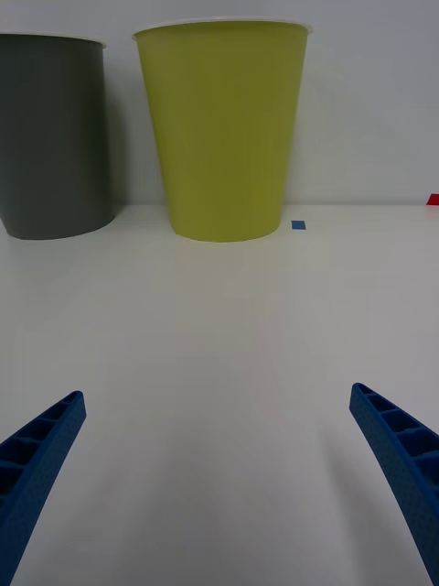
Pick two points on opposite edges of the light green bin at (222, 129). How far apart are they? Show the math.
Actual size ≈ 22.8 cm
Edges: (220, 21), (230, 240)
Apparent size = √((230 - 220)² + (240 - 21)²) = 219 px
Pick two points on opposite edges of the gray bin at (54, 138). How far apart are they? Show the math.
Actual size ≈ 23.4 cm
Edges: (57, 37), (57, 238)
Apparent size = 238 - 37 = 201 px
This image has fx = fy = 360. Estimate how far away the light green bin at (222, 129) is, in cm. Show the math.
Depth = focal length × actual size / apparent size = 360 × 22.8 / 219 = 37.5 cm
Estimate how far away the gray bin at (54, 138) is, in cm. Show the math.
Depth = focal length × actual size / apparent size = 360 × 23.4 / 201 = 41.9 cm
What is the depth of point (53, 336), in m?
0.292
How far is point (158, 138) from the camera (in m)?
0.435
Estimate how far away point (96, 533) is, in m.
0.160
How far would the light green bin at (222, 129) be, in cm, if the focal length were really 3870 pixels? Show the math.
Depth = focal length × actual size / apparent size = 3870 × 22.8 / 219 = 402.9 cm
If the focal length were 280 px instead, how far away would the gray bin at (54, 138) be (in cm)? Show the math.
Depth = focal length × actual size / apparent size = 280 × 23.4 / 201 = 32.6 cm
